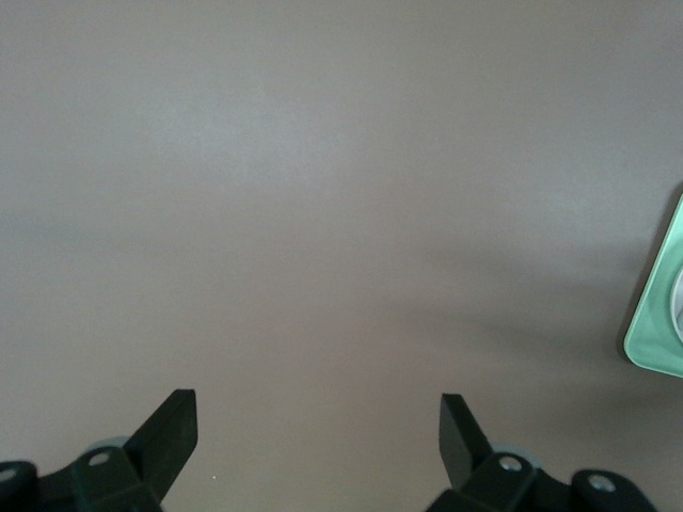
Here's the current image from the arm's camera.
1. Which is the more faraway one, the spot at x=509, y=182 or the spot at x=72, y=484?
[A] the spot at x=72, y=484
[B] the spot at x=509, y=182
[B] the spot at x=509, y=182
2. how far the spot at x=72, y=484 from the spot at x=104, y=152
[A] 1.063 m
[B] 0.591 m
[B] 0.591 m
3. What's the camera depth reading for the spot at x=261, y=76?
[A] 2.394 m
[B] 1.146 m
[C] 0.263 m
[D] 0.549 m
[D] 0.549 m
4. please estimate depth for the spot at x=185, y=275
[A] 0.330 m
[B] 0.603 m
[B] 0.603 m
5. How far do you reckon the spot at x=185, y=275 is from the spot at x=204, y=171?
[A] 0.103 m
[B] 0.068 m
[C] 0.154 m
[C] 0.154 m
